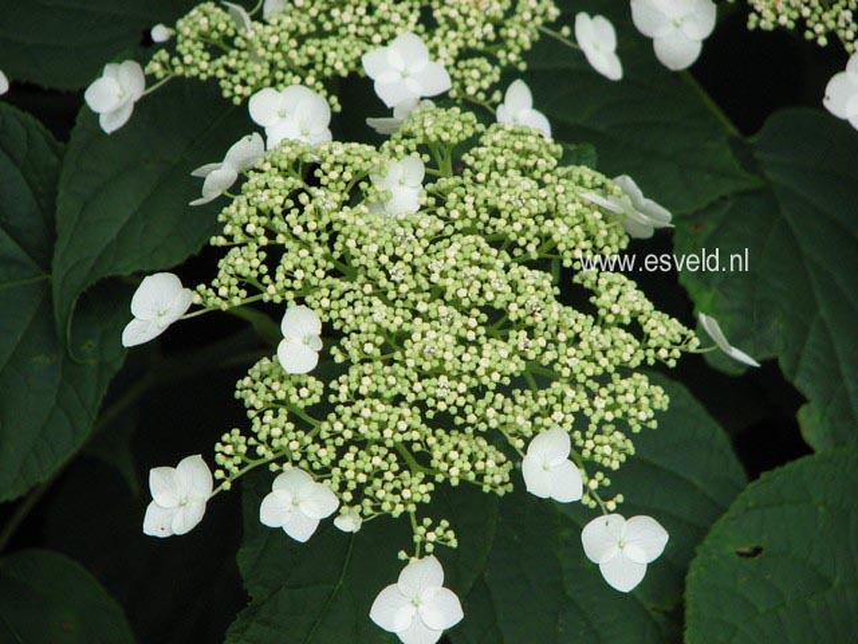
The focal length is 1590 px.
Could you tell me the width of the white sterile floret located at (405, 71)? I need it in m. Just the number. 0.018
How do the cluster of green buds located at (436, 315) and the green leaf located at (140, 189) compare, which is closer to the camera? cluster of green buds
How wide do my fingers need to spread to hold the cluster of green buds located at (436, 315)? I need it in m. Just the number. 0.109
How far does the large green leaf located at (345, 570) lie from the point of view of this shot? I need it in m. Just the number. 0.356
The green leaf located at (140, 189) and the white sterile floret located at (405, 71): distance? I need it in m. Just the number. 0.075
